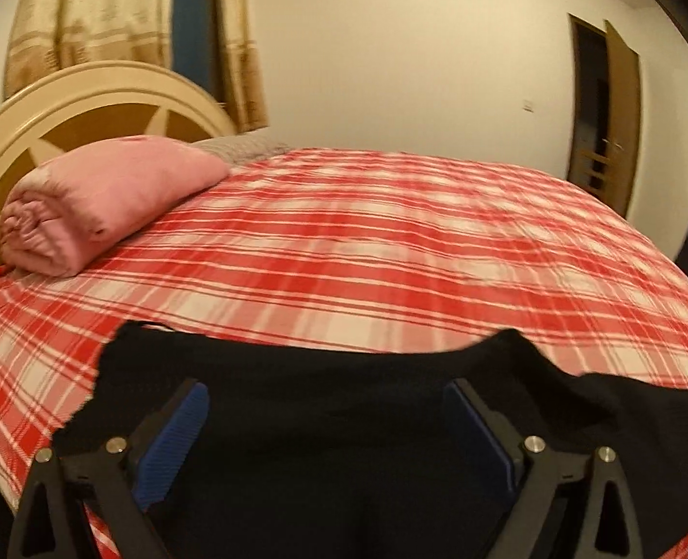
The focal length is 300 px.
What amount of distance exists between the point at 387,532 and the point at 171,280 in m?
0.37

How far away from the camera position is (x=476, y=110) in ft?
5.87

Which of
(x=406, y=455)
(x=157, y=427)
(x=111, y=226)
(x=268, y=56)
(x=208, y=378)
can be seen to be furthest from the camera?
(x=268, y=56)

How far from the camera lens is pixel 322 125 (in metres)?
1.88

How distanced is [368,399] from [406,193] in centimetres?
58.9

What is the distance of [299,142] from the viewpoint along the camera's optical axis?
1.93 metres

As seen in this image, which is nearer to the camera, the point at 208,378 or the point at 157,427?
the point at 157,427

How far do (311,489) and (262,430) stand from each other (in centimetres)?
4.8

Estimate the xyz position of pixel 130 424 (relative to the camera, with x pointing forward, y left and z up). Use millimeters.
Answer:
(140, 140, -94)

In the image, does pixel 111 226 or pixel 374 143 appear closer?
pixel 111 226

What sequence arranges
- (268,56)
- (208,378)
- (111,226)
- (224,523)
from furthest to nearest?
(268,56)
(111,226)
(208,378)
(224,523)

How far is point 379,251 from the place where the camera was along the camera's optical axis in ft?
1.36

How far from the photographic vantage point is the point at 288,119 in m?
1.83

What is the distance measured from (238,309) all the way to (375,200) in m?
0.40

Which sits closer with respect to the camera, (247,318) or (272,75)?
(247,318)

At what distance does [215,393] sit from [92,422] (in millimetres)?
101

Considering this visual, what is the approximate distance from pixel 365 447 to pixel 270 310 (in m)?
0.17

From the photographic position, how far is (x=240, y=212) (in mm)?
561

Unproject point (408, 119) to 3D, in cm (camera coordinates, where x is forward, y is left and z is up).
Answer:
(185.2, -46.8, 113.0)

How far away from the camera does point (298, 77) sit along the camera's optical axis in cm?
168.7

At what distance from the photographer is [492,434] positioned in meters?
0.07

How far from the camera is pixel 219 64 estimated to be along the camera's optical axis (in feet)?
4.38

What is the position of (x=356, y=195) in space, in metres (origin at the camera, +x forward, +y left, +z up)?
(0.638, -0.029, 0.186)
